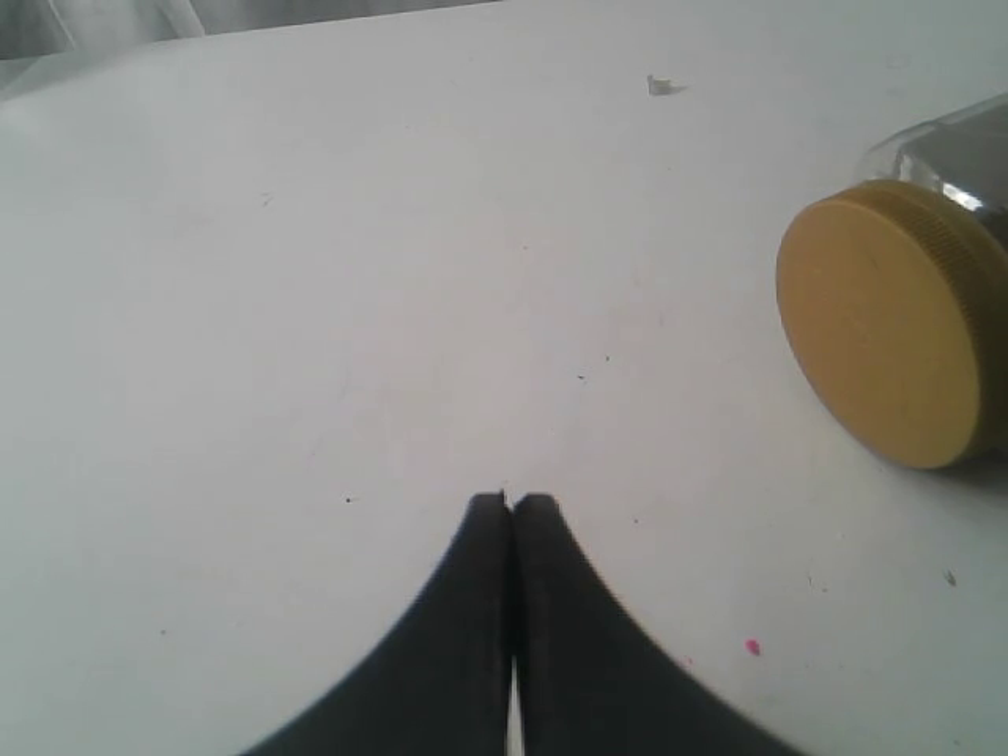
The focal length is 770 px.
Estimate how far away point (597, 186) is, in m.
0.428
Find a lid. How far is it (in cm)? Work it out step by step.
Pixel: (890, 276)
Opposite edges: (892, 181), (892, 459)
Size in the image = 459 - 181 = 278 px
Physical size ~ 8.7 cm
Distance from the camera = focal length * physical size / size in the image = 770 * 8.7 / 278 = 24.1 cm
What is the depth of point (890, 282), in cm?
22.6
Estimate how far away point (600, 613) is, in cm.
8.3
